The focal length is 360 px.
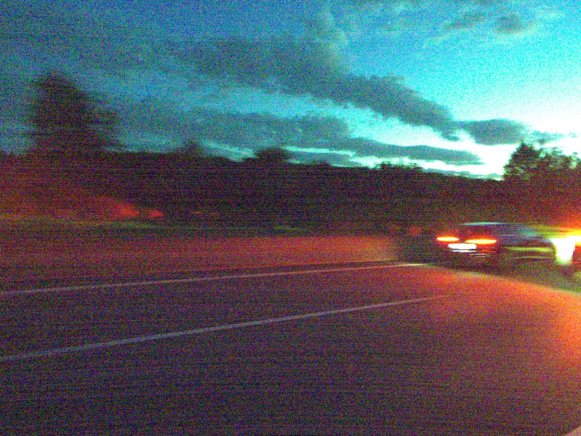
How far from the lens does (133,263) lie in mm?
8722

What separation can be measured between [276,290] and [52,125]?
155 ft

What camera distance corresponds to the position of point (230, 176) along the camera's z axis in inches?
1911

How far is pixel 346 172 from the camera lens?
53893 mm

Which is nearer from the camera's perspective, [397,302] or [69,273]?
[397,302]

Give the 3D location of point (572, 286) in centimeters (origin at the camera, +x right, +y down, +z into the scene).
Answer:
(469, 110, 585)

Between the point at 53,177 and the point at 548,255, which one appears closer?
the point at 548,255

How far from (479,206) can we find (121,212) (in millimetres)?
55156

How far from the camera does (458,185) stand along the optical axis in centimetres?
6400

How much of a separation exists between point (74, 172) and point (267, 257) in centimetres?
4155

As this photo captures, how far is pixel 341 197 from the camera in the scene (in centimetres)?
5042

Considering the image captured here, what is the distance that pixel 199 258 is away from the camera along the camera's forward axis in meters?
9.50

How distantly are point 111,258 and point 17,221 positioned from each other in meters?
21.3

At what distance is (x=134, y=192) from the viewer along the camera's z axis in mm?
46053

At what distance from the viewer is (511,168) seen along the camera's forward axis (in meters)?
70.2

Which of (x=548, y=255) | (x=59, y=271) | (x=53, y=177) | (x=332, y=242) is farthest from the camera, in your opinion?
(x=53, y=177)

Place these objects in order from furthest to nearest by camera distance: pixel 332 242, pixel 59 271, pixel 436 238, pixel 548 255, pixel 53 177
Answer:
1. pixel 53 177
2. pixel 332 242
3. pixel 436 238
4. pixel 59 271
5. pixel 548 255

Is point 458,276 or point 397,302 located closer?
point 397,302

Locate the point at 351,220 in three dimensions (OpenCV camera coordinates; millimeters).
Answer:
(7708, 323, 44847)

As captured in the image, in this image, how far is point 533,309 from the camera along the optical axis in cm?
606

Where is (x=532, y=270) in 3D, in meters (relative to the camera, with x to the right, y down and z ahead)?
(4.29, 0.90, 6.26)

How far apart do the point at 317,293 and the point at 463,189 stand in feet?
214

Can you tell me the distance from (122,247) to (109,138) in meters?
41.3
